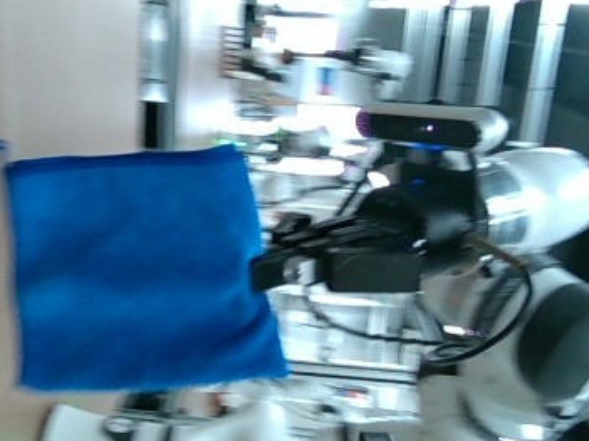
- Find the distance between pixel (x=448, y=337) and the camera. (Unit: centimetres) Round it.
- 58 centimetres
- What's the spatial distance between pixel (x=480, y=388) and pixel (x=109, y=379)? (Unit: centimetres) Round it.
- 38 centimetres
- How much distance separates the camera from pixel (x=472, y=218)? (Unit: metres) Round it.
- 0.46 metres
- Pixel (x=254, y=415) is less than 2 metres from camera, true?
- yes
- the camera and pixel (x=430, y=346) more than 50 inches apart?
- no
